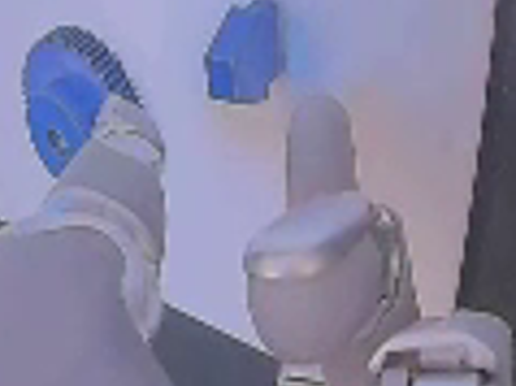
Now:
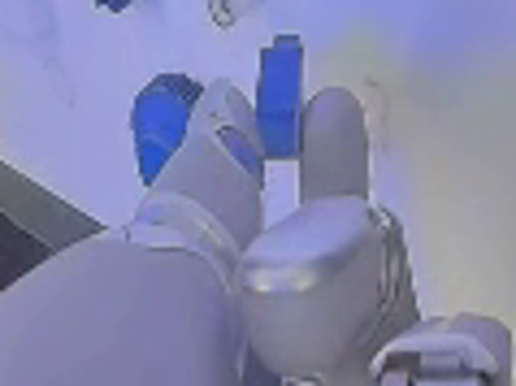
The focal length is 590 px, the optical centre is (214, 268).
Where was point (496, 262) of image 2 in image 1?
[405, 175]
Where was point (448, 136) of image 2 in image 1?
[346, 37]
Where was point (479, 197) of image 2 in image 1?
[382, 102]
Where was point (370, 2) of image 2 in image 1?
out of view
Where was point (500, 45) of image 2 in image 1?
out of view
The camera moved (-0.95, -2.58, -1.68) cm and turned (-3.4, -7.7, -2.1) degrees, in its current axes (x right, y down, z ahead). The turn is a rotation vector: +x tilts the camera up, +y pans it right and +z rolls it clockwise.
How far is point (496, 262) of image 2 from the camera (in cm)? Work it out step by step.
Match in image 1: (405, 175)
Lens distortion: too large to triangulate
Estimated depth ≈ 16.5 cm
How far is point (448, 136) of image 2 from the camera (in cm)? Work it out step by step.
Match in image 1: (346, 37)
Lens distortion: too large to triangulate
Estimated depth ≈ 15.6 cm
